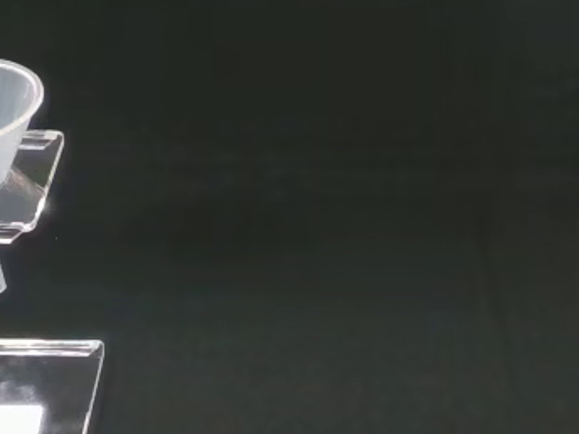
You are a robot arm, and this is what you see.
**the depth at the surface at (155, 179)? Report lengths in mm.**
782 millimeters

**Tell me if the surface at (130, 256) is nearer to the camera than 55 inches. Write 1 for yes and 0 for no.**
1

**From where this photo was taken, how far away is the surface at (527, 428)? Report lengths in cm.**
60.6 centimeters

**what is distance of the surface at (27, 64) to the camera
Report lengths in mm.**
900 millimeters

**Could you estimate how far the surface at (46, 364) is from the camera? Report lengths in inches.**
25.4 inches

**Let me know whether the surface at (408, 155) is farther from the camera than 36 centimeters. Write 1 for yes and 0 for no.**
1

